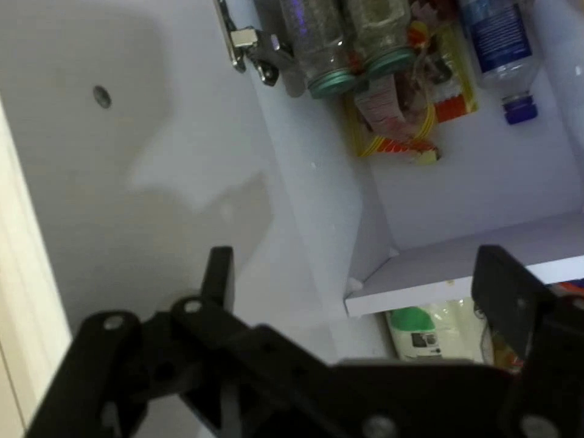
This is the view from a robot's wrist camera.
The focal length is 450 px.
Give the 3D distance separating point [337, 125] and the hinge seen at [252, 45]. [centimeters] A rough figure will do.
My estimate is 20 cm.
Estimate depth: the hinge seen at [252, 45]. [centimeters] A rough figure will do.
Close to 34 cm.
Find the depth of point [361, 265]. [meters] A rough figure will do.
0.46 m or so.
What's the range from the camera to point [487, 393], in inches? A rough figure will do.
Approximately 4 in.
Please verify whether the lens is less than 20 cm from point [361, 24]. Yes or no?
no
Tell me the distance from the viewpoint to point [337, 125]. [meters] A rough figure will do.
Depth: 0.52 m.
